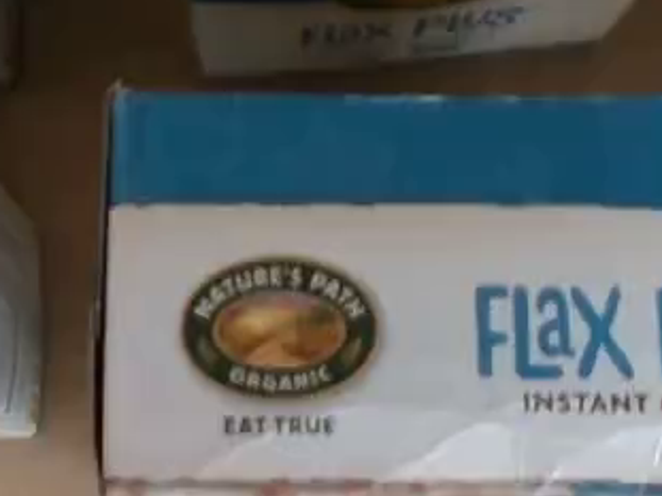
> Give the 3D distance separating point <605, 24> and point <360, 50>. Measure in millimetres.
72 mm
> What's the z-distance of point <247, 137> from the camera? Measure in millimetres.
198 mm
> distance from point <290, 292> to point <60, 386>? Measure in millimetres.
213 mm
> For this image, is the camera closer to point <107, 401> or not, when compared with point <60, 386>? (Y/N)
Y
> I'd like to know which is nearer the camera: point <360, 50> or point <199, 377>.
point <199, 377>
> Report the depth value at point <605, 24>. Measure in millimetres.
389 mm
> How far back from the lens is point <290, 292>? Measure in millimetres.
193 mm
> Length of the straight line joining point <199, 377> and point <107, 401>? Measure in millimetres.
14 mm
